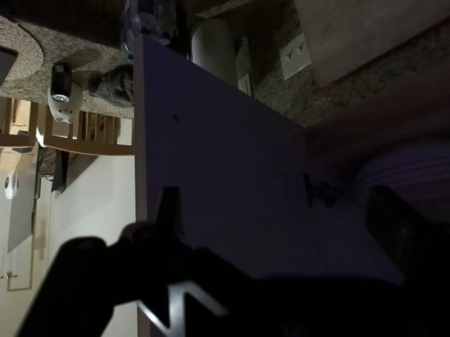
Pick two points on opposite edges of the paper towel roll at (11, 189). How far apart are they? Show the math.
Real size ≈ 27.6 cm
Opposite edges: (11, 171), (11, 199)
Size in the image = 199 − 171 = 28 px
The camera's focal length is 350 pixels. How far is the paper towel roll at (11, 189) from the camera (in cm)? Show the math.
Distance = focal length × real size / size in the image = 350 × 27.6 / 28 = 345.0 cm
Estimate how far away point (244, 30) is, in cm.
123.3
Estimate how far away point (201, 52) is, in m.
1.156
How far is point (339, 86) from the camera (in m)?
0.930
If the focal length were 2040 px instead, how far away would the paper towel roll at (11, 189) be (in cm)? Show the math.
Distance = focal length × real size / size in the image = 2040 × 27.6 / 28 = 2010.9 cm
